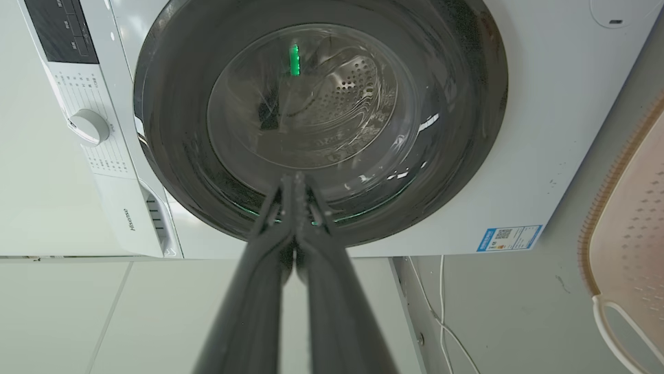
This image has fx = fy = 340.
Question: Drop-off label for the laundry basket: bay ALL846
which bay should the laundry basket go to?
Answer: The laundry basket should go to bay ALL846.

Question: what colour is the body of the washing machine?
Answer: The washing machine's body is white.

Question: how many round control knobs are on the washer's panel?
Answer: There is one round knob on the panel.

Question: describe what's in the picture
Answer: A gripper points at a front-loading washing machine with a round glass door, with a pale pink perforated basket off to one side, and the whole view is turned sideways.

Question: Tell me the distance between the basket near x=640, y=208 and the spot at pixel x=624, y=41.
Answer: 24.7 centimeters

